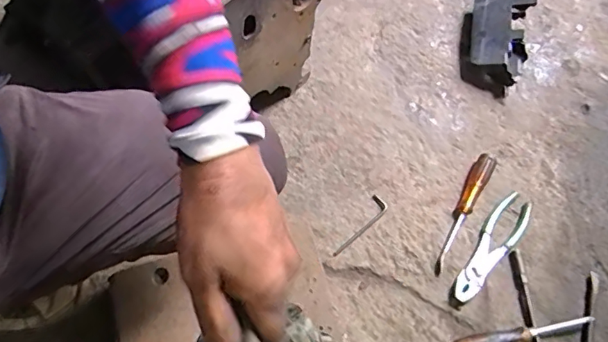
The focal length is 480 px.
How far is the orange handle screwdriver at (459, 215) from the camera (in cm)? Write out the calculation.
Edge pixels: (491, 154), (433, 271)
Real size parallel to the image plane ≈ 19.8 cm
Size in the image = √((491 − 433)² + (271 − 154)²) = 131 px
Depth = focal length × real size / size in the image = 480 × 19.8 / 131 = 72.5 cm
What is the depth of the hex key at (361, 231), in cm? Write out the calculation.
Edge pixels: (377, 195), (335, 257)
Real size parallel to the image plane ≈ 11.2 cm
Size in the image = √((377 − 335)² + (257 − 195)²) = 75 px
Depth = focal length × real size / size in the image = 480 × 11.2 / 75 = 71.7 cm
